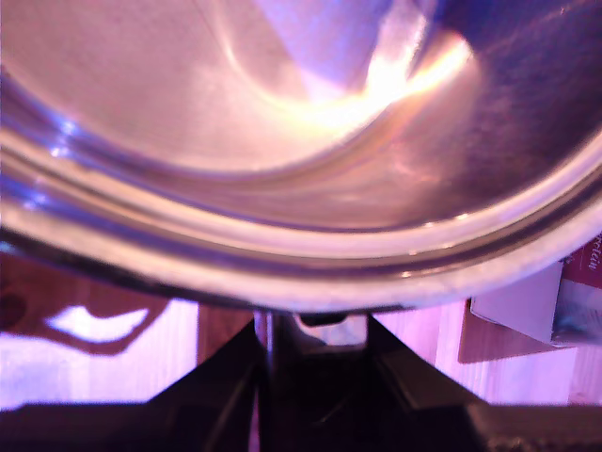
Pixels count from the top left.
Determine whether the spot at (572, 327) or the spot at (435, 241) is closer to the camera.
=> the spot at (435, 241)
What depth would a depth sensor at the camera report for the spot at (145, 268)?
=> 0.063 m
In this image, which is closer: the spot at (155, 277) or the spot at (348, 332)?
=> the spot at (155, 277)
I need to know which is nearer the camera, the spot at (586, 234) or the spot at (10, 313).
=> the spot at (586, 234)
Judging from the image, how far is the spot at (348, 332) from the spot at (572, 327)?
=> 0.184 m
